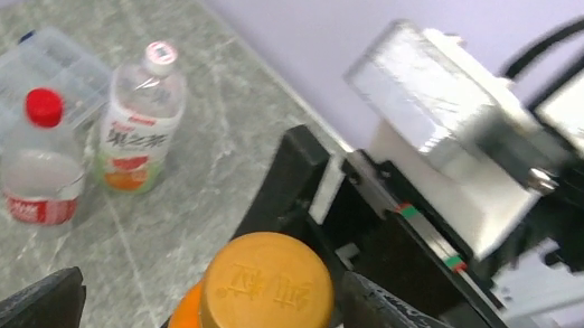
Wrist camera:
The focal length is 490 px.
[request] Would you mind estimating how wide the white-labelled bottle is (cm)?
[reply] I'd estimate 7.8 cm.
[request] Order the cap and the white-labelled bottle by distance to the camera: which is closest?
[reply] The cap is the nearer one.
